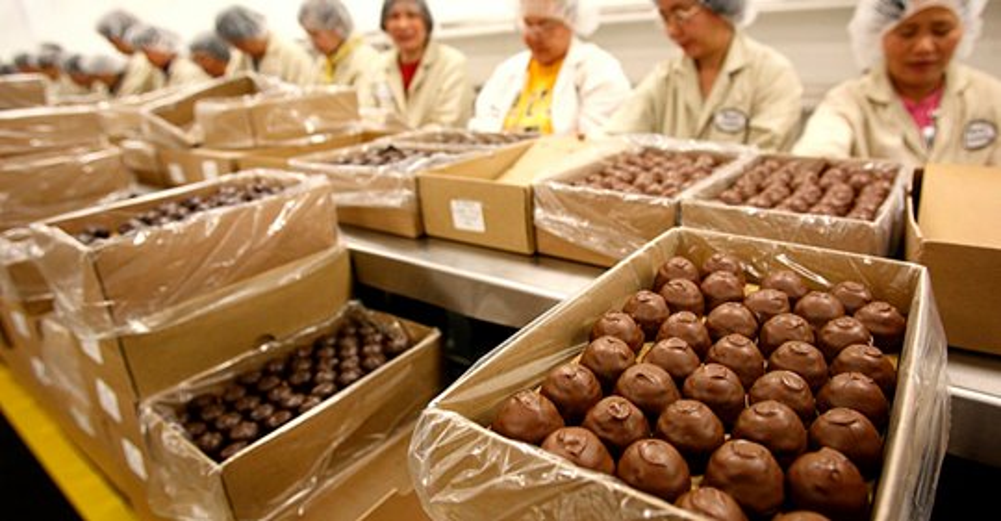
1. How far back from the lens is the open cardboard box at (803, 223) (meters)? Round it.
0.93m
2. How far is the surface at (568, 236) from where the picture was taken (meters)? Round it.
1.13m
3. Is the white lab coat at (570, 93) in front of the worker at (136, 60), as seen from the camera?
Yes
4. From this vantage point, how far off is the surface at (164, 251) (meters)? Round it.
1.07m
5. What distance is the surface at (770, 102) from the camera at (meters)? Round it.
1.88m
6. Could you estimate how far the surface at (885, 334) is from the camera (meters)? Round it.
0.75m
